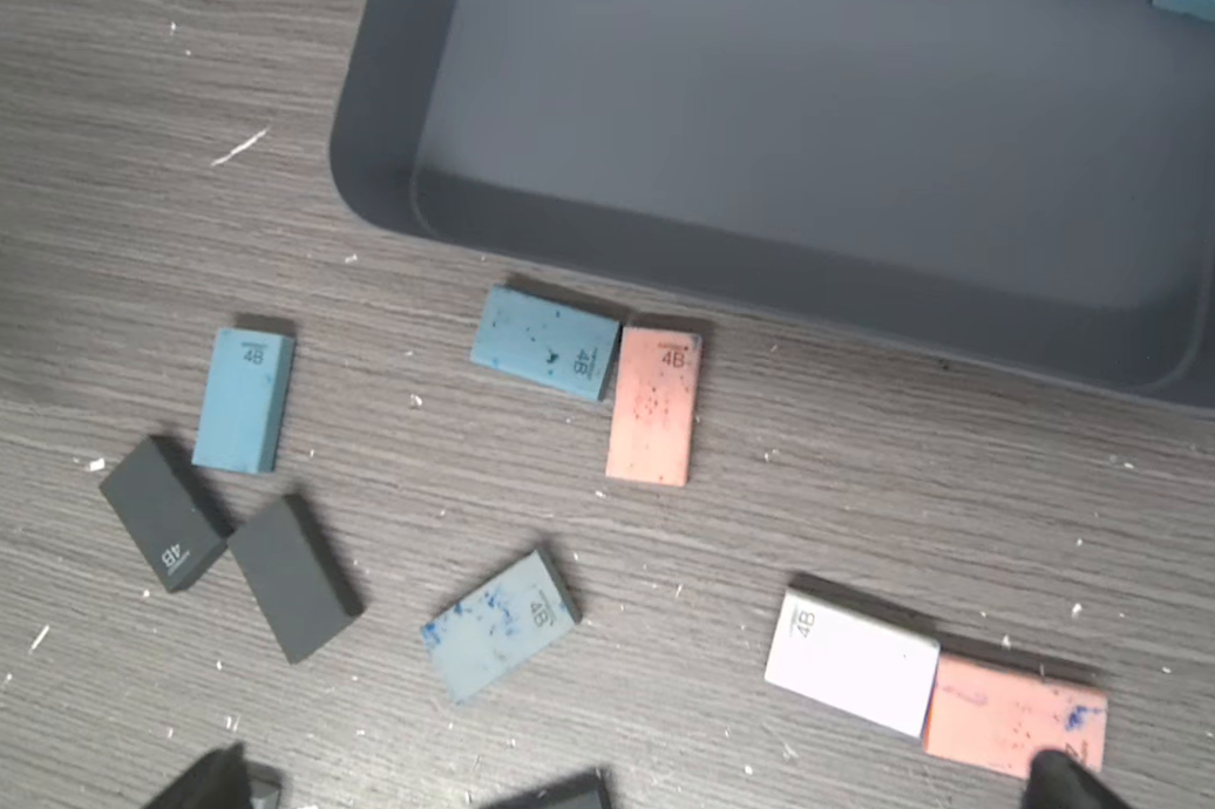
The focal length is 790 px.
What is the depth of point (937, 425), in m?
0.237
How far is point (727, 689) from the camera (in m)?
0.236
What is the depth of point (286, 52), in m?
0.295
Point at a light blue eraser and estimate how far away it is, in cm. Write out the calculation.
Pixel: (551, 344)
Opposite edges: (481, 323), (610, 362)
Span in the image = sqrt((610 - 481)^2 + (362 - 323)^2) = 135 px
Actual span ≈ 4.4 cm
Distance from the camera = focal length * actual span / span in the image = 790 * 4.4 / 135 = 25.7 cm
